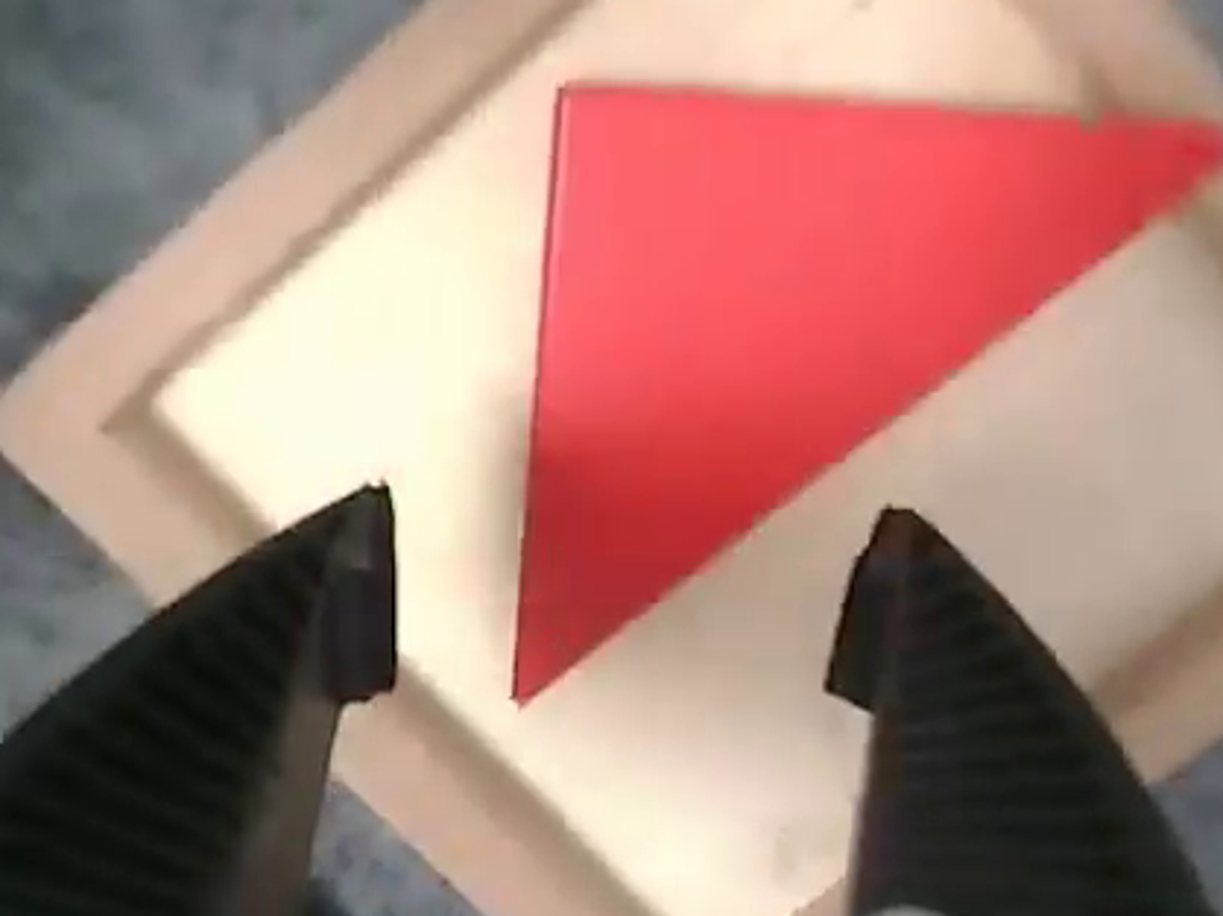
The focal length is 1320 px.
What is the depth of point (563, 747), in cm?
15.9
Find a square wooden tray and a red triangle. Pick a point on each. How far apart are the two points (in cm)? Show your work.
Square wooden tray: at (411, 98), depth ~ 13.5 cm
Red triangle: at (823, 320), depth ~ 14.2 cm
Difference in the image plane ~ 5.0 cm
Depth difference = 14.2 - 13.5 = 0.7 cm
Straight-line distance = sqrt(difference in the image plane**2 + depth difference**2) = sqrt(5.0**2 + 0.7**2) = 5.0 cm
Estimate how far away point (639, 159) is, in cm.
13.9
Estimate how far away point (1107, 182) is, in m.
0.139
